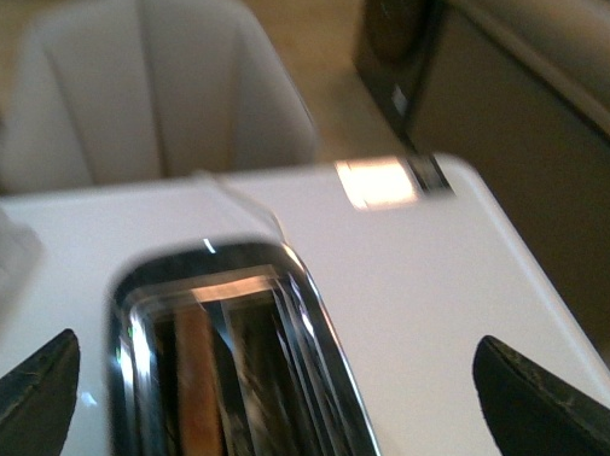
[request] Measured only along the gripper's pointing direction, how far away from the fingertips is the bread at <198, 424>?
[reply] 0.107 meters.
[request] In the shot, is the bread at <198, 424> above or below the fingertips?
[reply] Below.
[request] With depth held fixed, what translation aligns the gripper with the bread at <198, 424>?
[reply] 0.030 meters to the left, 0.154 meters down.
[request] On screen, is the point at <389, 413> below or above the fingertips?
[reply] Below.
